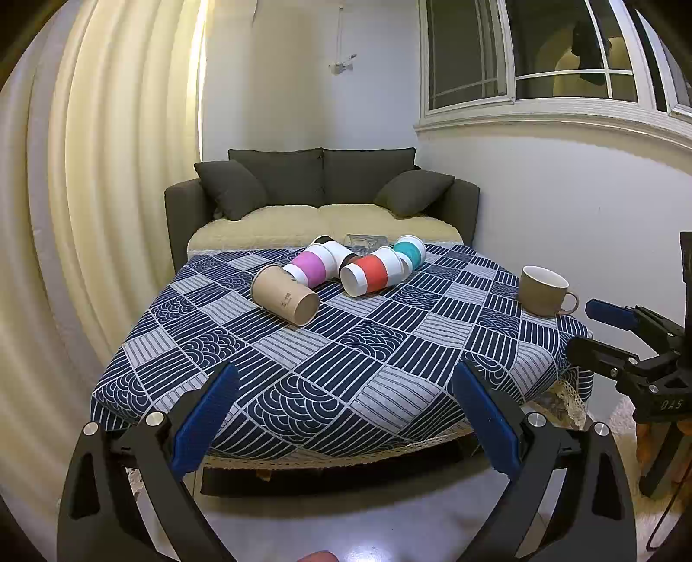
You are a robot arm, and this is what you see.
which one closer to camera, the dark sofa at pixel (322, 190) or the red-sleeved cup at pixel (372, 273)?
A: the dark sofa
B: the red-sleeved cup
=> B
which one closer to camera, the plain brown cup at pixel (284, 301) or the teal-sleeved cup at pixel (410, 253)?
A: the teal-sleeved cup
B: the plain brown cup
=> B
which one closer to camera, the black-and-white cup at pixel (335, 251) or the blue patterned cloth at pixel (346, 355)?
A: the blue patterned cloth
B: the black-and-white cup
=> A
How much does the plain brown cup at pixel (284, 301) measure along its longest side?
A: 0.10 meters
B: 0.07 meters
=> A
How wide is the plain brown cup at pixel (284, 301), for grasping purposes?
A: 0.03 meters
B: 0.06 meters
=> B
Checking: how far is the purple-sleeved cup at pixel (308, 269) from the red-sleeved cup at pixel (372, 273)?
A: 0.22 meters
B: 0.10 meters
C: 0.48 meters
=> B
